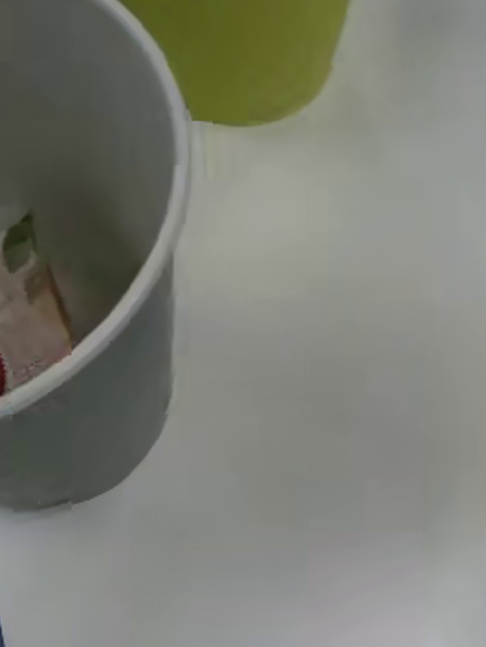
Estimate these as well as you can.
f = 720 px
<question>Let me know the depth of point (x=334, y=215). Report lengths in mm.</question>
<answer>roughly 523 mm</answer>
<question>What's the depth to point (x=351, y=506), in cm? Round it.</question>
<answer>roughly 43 cm</answer>
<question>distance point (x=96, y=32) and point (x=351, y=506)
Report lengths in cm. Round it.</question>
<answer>roughly 29 cm</answer>
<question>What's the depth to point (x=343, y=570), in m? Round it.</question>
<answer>roughly 0.41 m</answer>
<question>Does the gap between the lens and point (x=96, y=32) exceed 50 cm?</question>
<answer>no</answer>
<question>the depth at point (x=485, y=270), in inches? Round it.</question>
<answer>roughly 20 in</answer>
